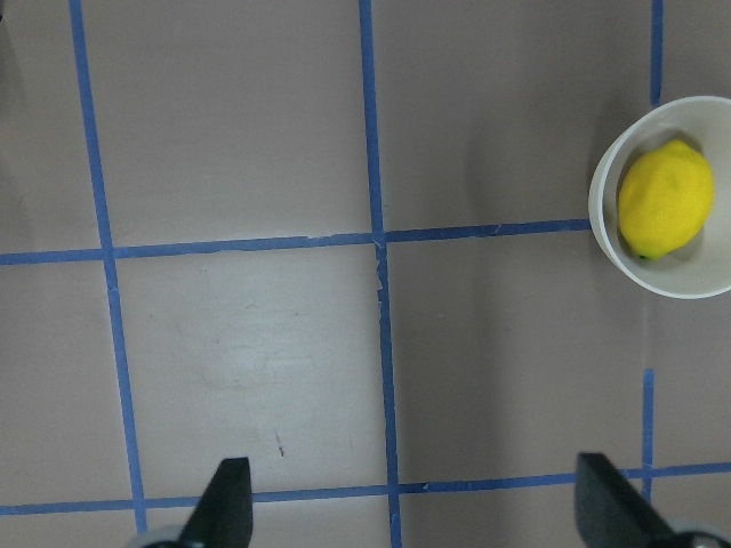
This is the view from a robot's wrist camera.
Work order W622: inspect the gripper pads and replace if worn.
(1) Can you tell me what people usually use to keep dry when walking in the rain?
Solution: An umbrella or a raincoat
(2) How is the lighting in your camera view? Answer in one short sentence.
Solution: The lighting is fairly dim and soft, with faint shadows, but things can still be seen clearly.
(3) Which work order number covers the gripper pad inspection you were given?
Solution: W622
(4) What's the camera depth reading for the bowl at x=602, y=233? Tell me briefly.
Solution: 40.2 centimetres or so.
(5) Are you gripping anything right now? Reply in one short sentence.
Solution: No, the gripper is open with nothing between its fingers.
(6) Measure the spot at x=661, y=486 to the bowl at x=602, y=233, straight line. Tell me briefly.
Solution: Just about 27.6 centimetres.
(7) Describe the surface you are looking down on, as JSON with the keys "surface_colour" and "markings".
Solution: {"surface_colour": "grey", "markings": "blue lines forming a grid"}
